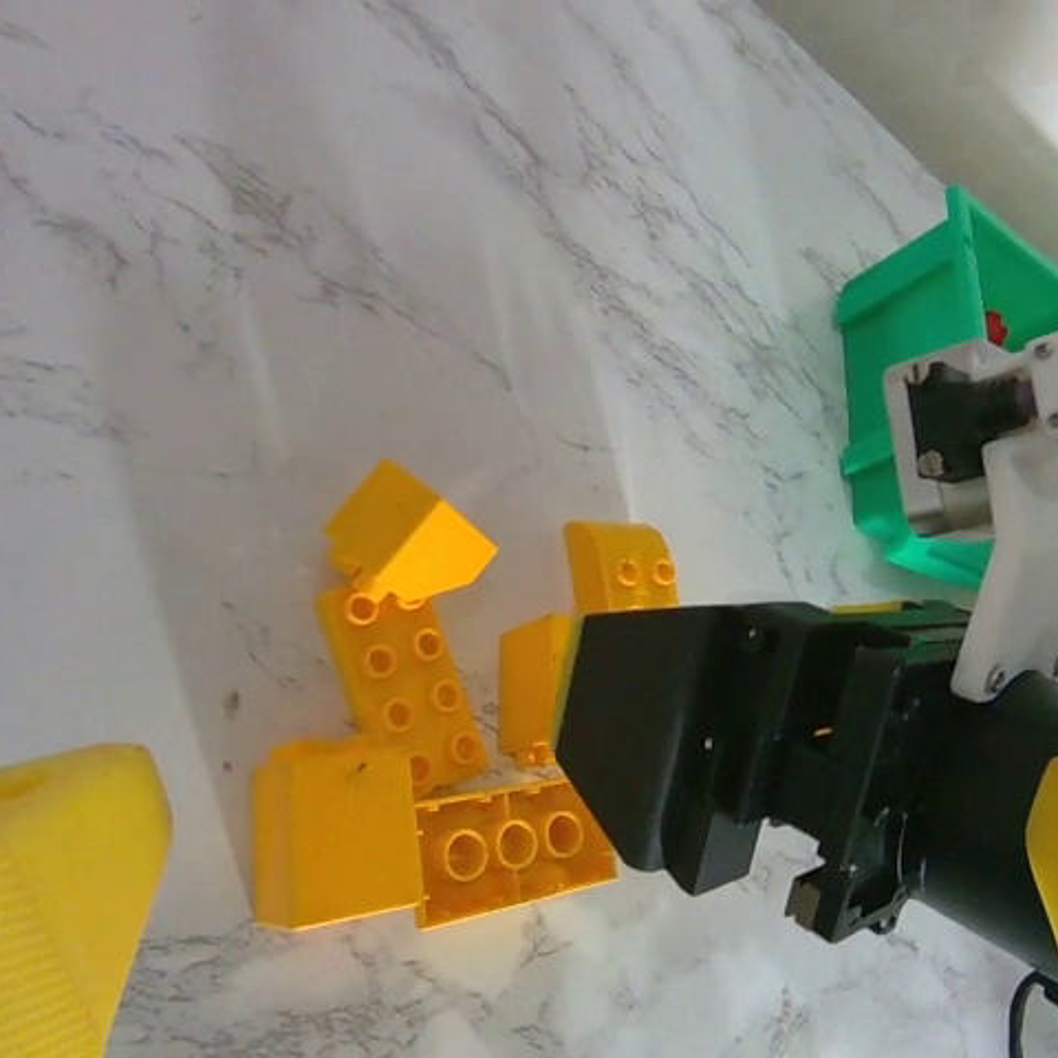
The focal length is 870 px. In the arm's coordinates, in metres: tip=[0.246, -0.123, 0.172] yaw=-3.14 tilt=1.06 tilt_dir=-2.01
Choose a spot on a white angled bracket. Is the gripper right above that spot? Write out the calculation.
White angled bracket: pixel (1032, 497)
Where the gripper would land: (209, 835)
Error right in the picture ≈ 0.104 m
Error up in the picture ≈ 0.063 m
Picture right, in the arm's axes = (cos(yaw), sin(yaw)) = (cos(-3.14), sin(-3.14)) = (-1.000, -0.002)
Picture up, in the arm's axes = (-sin(yaw), cos(yaw)) = (0.002, -1.000)
Move = error right × picture right + error up × picture up = 0.104 × (-1.000, -0.002) + 0.063 × (0.002, -1.000) = (-0.104, -0.063) m
New position = tip + move = (0.246, -0.123) + (-0.104, -0.063) = (0.142, -0.186) m
Distance to move = √((-0.104)² + (-0.063)²) = 0.122 m
Lined up (within 0.02 m)? 0.122 ≥ 0.02, so no
